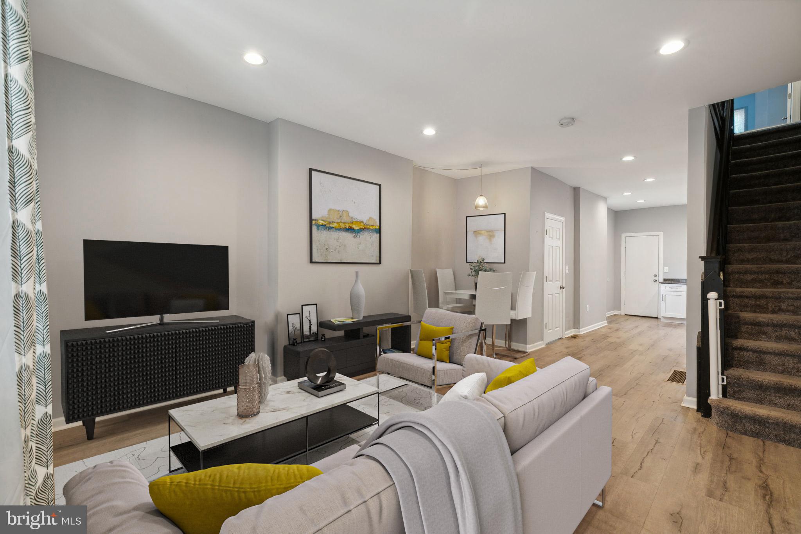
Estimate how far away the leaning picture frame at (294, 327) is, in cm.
378.9
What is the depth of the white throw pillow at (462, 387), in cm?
163.2
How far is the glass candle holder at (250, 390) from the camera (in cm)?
203.3
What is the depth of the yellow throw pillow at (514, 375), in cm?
172.9
